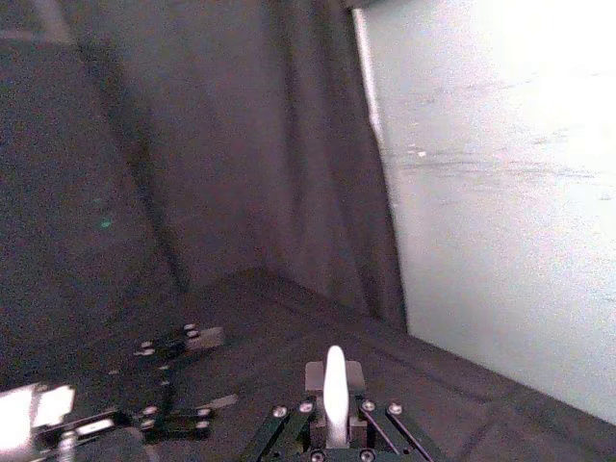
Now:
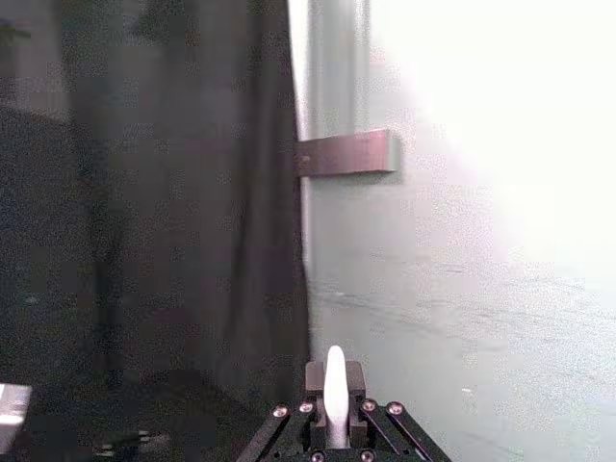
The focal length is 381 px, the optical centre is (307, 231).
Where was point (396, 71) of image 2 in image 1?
out of view
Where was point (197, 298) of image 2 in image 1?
[251, 187]
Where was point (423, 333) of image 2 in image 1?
[545, 180]
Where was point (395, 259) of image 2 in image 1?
[494, 86]
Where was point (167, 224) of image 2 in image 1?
[197, 102]
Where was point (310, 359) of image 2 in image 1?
[395, 240]
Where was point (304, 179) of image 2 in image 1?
[356, 11]
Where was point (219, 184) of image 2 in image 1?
[248, 39]
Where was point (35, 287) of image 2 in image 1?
[68, 193]
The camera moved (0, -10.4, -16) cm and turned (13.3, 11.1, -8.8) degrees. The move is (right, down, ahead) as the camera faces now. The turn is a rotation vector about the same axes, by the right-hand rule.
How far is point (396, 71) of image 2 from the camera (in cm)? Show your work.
In image 1: out of view, so can't triangulate
Depth ≈ 79.1 cm
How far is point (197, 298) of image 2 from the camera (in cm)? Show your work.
In image 1: (251, 187)
Lens distortion: small
Corrected for the turn = (251, 187) rotated by (-13.3, -11.1, 8.8) degrees = (174, 261)
Parallax in y = 261 - 298 = -37 px
Pixels from centre = 261 - 231 = 30 px
Depth = (focal length × move down - pixels from centre × move ahead) / parallax = (381 × (-10.4) - 30 × (-16)) / (-37) = (-3962.4 - (-480)) / (-37) = -3482.4 / (-37) = 94.1 cm
